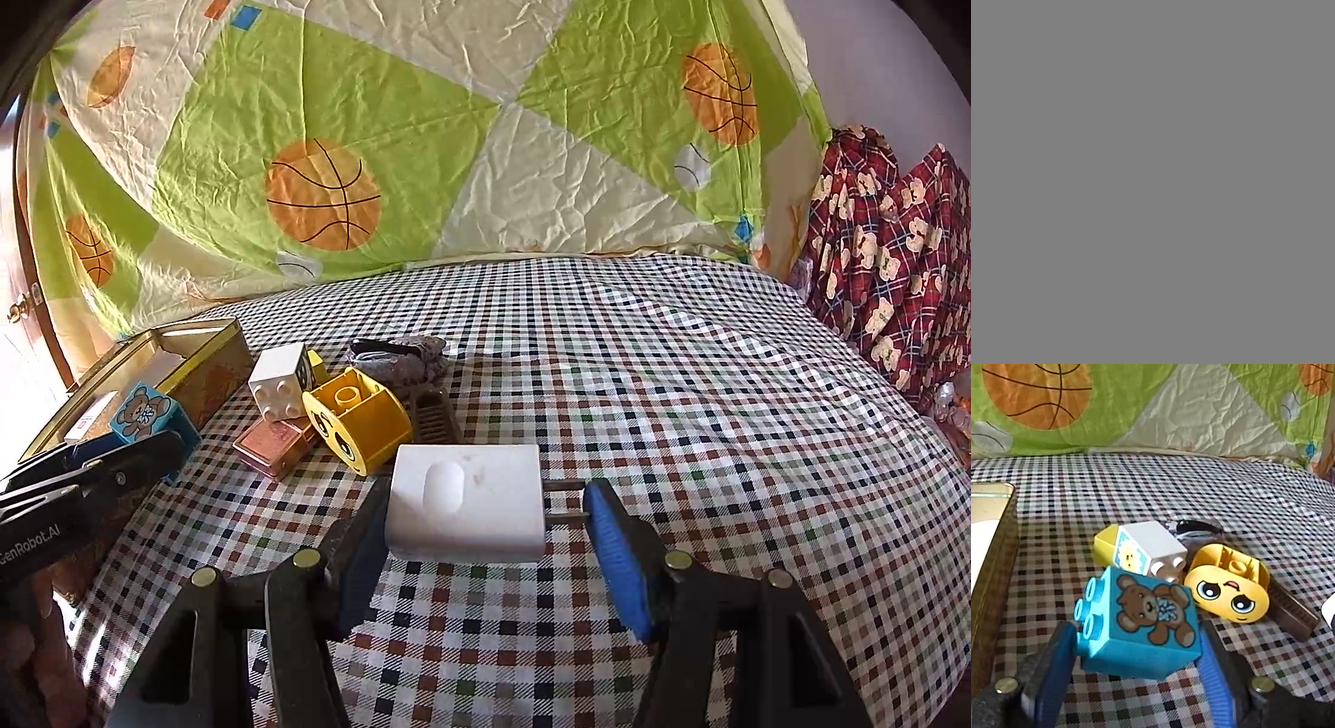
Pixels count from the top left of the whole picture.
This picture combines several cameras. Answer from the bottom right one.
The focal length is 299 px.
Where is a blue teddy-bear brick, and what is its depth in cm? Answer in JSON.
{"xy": [1143, 628], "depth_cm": 9.9}
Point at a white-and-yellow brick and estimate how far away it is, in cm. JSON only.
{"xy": [1143, 546], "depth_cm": 18.4}
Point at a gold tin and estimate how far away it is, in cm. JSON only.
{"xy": [1001, 533], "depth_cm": 18.6}
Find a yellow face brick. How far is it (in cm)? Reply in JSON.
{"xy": [1227, 592], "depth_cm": 19.3}
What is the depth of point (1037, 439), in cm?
40.1
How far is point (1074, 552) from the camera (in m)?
0.251
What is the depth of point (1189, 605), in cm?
11.5
